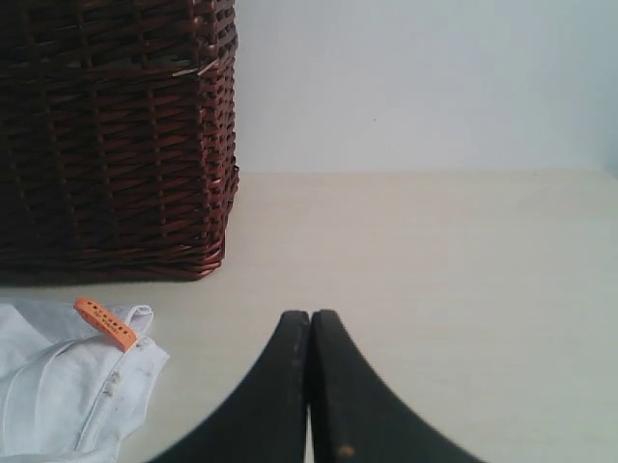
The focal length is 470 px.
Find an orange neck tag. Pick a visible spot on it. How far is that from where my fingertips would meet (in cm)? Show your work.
Where the fingertips would meet: pixel (313, 345), depth ≈ 12.0 cm
Orange neck tag: pixel (93, 313), depth ≈ 36.1 cm
Ahead = object depth − fingertip depth = 36.1 − 12.0 = 24.1 cm
Right of the fingertips ≈ -16.3 cm
Down from the fingertips ≈ 4.2 cm
Distance = √(ahead² + right² + down²) = √(24.1² + (-16.3)² + 4.2²) = 29.4 cm
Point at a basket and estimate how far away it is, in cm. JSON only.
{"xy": [119, 171], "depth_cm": 40.6}
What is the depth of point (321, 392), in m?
0.087
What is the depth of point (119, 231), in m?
0.437
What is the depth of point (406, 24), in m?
0.598
